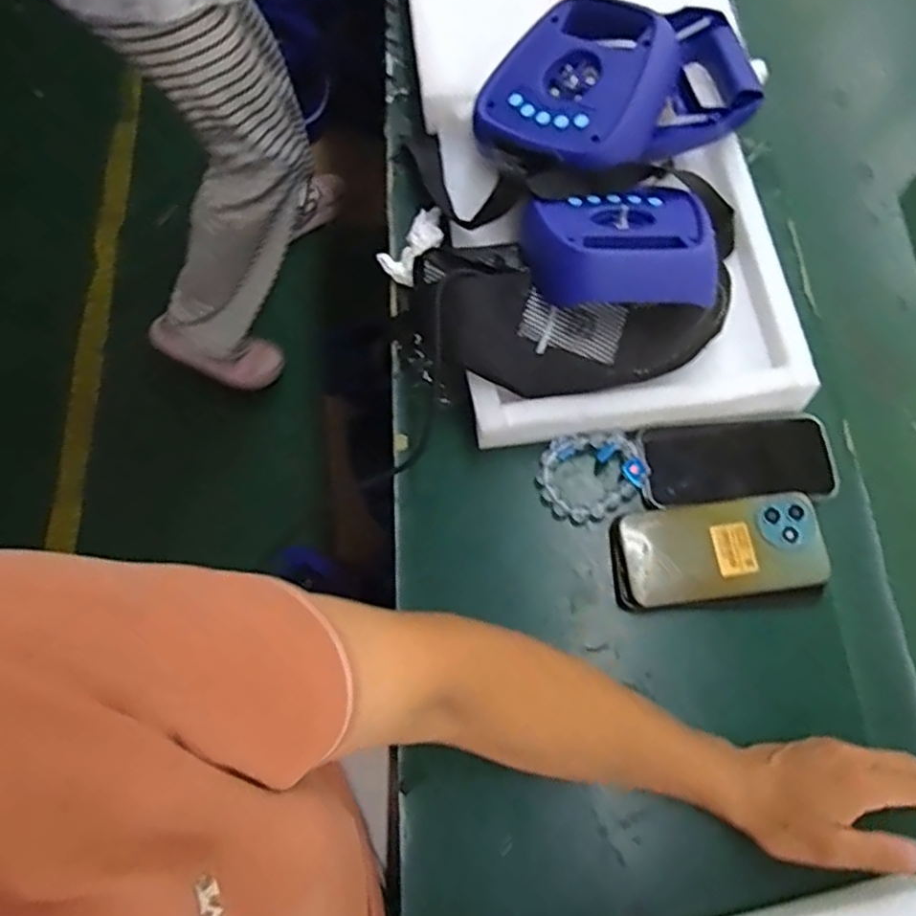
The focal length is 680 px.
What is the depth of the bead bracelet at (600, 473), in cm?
56.2
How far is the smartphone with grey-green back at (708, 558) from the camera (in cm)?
53.8
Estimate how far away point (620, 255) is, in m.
0.54
